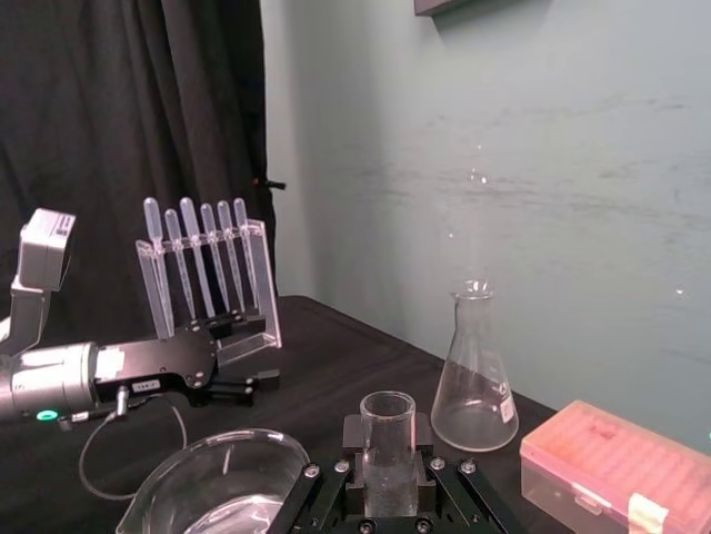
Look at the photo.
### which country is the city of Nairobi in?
Kenya

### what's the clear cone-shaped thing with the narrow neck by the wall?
a glass conical flask

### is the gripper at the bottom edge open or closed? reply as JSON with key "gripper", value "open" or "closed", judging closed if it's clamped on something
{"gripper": "closed"}

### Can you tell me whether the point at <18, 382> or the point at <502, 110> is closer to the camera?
The point at <18, 382> is closest.

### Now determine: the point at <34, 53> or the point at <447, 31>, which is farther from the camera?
I'd go with the point at <34, 53>.

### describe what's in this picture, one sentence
A gripper holds a clear cylindrical container over a black-covered table with a glass bowl, a conical flask and a pink-lidded box, while another robot arm at left holds a clear rack of pipettes.

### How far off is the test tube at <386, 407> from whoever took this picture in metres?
0.15 m.

